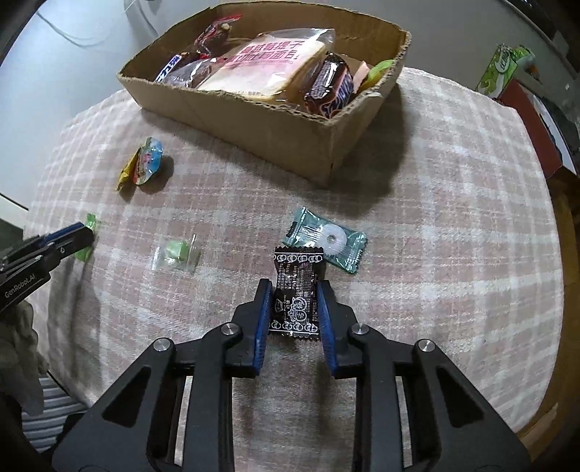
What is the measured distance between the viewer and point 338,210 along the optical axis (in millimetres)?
141

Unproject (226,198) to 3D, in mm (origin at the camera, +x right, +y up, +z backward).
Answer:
(-45, 22, -151)

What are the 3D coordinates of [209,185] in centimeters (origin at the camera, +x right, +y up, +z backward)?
(-6.0, 3.2, -15.5)

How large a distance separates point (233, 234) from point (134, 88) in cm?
17.8

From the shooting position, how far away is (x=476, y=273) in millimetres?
117

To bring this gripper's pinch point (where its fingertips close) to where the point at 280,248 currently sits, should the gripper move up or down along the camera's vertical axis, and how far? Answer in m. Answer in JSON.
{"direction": "up", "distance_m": 0.026}

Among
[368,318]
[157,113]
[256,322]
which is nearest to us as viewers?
[256,322]

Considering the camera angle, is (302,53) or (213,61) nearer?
(302,53)

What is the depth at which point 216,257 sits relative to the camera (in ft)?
0.455

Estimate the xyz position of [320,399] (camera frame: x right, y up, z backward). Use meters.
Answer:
(0.018, -0.102, -0.105)

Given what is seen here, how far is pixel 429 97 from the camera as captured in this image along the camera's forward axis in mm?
167

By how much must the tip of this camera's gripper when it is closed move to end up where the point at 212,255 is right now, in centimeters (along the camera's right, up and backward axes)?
(-5.2, 2.0, -1.0)

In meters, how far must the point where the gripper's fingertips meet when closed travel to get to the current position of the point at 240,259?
0.039

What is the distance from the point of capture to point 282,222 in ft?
0.467

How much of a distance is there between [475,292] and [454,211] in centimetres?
6.2

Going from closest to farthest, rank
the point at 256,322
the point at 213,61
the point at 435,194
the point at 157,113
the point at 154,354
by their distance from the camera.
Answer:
the point at 154,354 < the point at 256,322 < the point at 435,194 < the point at 213,61 < the point at 157,113

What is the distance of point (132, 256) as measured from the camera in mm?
144

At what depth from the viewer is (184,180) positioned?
0.159 meters

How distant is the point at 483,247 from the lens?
0.122 meters

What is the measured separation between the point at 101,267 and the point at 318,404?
0.201 m

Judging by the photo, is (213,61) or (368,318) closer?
(368,318)

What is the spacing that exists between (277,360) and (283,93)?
0.539 ft

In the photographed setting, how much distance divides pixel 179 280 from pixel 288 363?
0.088 meters

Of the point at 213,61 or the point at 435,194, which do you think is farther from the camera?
the point at 213,61

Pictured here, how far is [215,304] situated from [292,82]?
0.154m

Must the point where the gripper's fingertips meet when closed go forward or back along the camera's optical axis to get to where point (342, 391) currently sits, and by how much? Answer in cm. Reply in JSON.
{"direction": "back", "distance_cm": 2.4}

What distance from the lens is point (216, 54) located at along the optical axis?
0.196 meters
